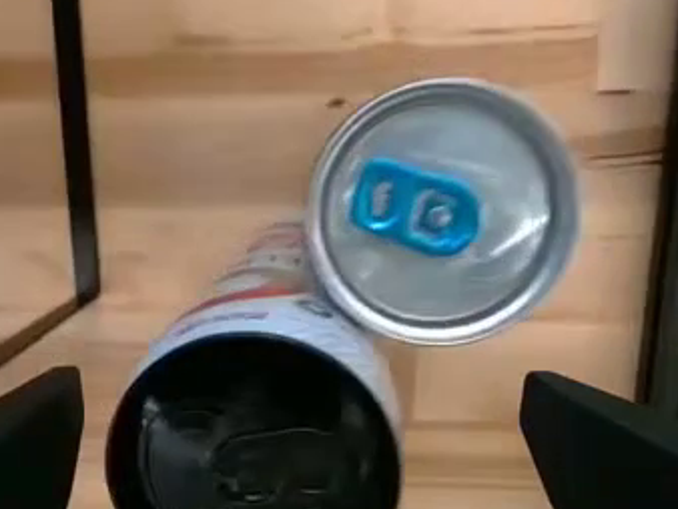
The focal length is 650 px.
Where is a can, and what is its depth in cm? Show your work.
Location: (442, 203)
Opposite edges: (307, 211), (578, 211)
Size in pixels = 578 - 307 = 271 px
True size ≈ 5.1 cm
Distance from the camera = focal length · true size / size in pixels = 650 · 5.1 / 271 = 12.2 cm
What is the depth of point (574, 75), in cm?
24.1
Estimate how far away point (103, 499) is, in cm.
30.5
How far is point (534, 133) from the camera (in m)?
0.122
